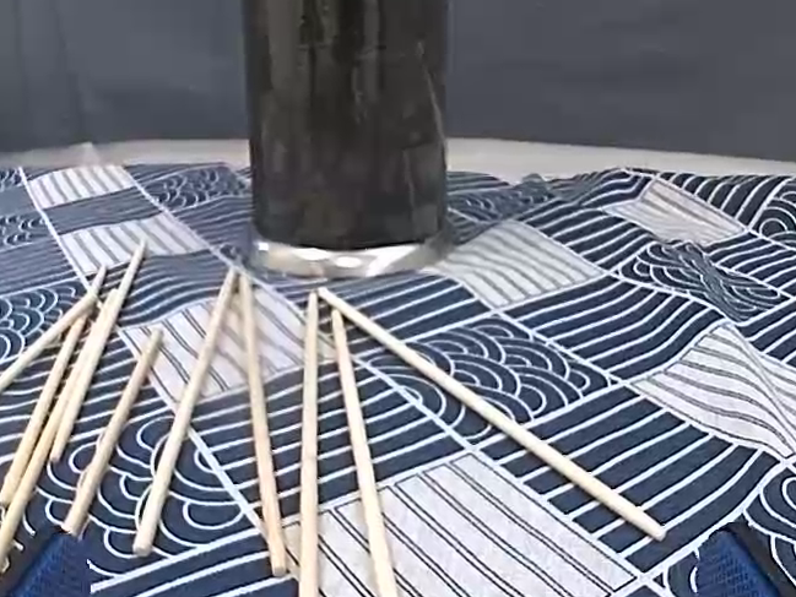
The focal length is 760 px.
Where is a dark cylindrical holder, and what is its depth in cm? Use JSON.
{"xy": [340, 22], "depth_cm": 32.9}
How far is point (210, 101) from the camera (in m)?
0.620
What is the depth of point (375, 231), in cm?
37.5
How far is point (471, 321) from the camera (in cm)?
32.8
